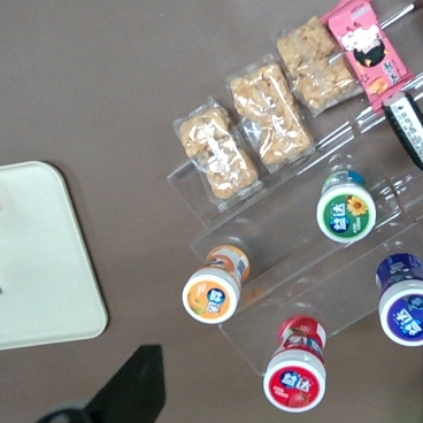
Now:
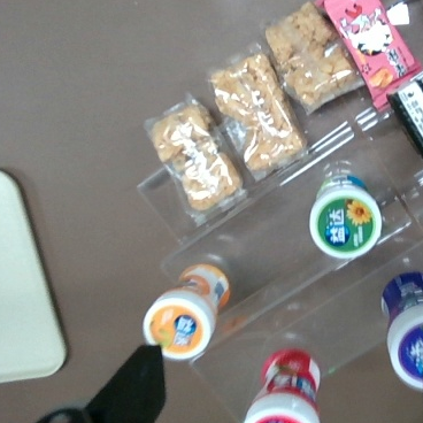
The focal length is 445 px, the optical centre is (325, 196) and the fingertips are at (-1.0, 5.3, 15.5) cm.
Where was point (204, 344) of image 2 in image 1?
[231, 311]
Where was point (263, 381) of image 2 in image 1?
[280, 340]
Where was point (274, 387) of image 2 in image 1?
[289, 345]
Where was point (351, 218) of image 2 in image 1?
[351, 210]
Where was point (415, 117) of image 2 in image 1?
[404, 126]
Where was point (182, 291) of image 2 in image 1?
[212, 269]
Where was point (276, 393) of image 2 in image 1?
[291, 350]
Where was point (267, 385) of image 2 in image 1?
[283, 343]
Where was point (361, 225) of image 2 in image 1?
[359, 216]
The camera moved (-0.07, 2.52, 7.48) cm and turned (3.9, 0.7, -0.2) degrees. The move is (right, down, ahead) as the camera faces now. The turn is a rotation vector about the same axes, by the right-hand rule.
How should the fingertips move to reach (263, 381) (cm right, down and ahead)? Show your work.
Match in image 1: (280, 340)
Lens distortion: small
With the camera's turn undone = (280, 340) rotated by (-3.9, -0.7, 0.2) degrees = (273, 374)
Disparity in x = 273 - 263 = 10 px
Pixels from centre = 273 - 325 = -52 px
Depth = (focal length * move right - pixels from centre * move ahead) / disparity = (445 * (-0.07) - (-52) * 7.48) / 10 = (-31.15 - (-388.96)) / 10 = 357.81 / 10 = 35.8 cm
Right of the camera = (x - centre x) * depth / focal length = (263 - 325) * 35.8 / 445 = -5.0 cm
Down from the camera = (y - centre y) * depth / focal length = (381 - 196) * 35.8 / 445 = 14.9 cm
Offset = (right, down, depth) - fingertips = (-5.0, 14.9, 35.8) - (-1.0, 5.3, 15.5) = (-4.0, 9.6, 20.3) cm
Would the fingertips close on that exact spot? no
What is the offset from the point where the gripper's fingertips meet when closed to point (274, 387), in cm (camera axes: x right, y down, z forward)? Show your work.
Match in image 1: (289, 345)
Lens distortion: small
With the camera's turn undone = (289, 345) rotated by (-3.9, -0.7, 0.2) degrees = (282, 380)
Disparity in x = 282 - 274 = 8 px, too small to triangulate
Estimated depth: about 32.6 cm
Right of the camera: about -3.8 cm
Down from the camera: about 14.2 cm
Offset = (right, down, depth) - fingertips = (-3.8, 14.2, 32.6) - (-1.0, 5.3, 15.5) = (-2.8, 8.9, 17.1) cm
Would the fingertips close on that exact spot? no
